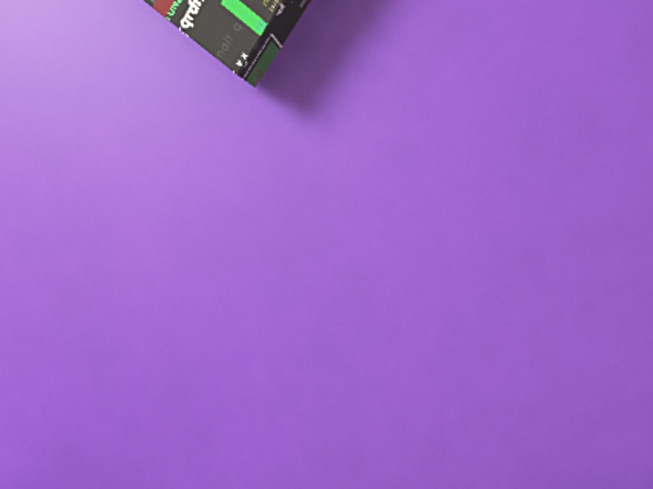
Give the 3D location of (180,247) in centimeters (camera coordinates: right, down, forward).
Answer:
(-7.3, 0.3, 23.1)

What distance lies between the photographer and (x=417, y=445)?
23.2 centimetres

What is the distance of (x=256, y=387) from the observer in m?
0.24

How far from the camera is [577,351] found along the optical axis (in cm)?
21.3

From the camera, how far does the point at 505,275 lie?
0.21 m

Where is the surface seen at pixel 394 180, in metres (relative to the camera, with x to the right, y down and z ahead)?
(0.034, -0.031, 0.212)

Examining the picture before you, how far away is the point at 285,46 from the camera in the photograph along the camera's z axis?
0.21 metres

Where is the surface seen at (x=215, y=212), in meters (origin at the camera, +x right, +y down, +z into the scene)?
(-0.054, -0.015, 0.225)

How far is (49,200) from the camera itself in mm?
235

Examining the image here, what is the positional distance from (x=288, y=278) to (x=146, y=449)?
0.14 metres

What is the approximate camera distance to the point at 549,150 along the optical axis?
0.20 metres

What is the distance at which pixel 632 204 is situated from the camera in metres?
0.20

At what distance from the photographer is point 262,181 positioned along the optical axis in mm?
220
